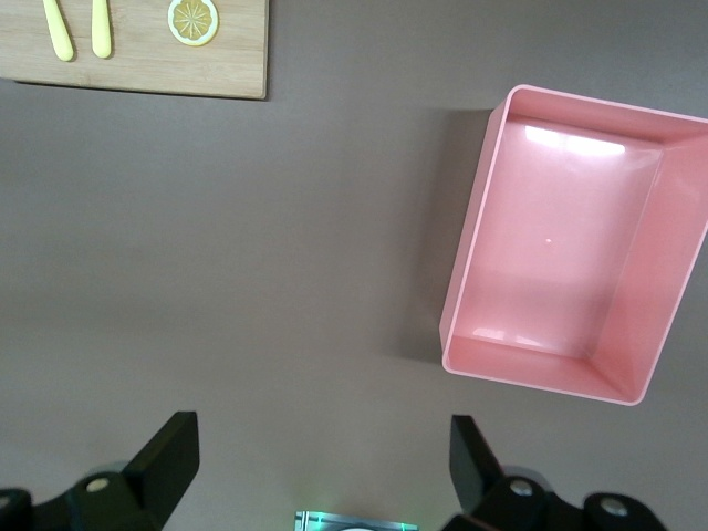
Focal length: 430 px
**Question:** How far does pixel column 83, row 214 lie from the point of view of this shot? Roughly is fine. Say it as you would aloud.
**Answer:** twenty-three inches

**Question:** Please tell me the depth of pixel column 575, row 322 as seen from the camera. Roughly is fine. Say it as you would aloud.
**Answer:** twenty-three inches

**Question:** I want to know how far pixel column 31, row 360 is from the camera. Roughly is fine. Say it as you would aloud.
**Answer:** twenty-five inches

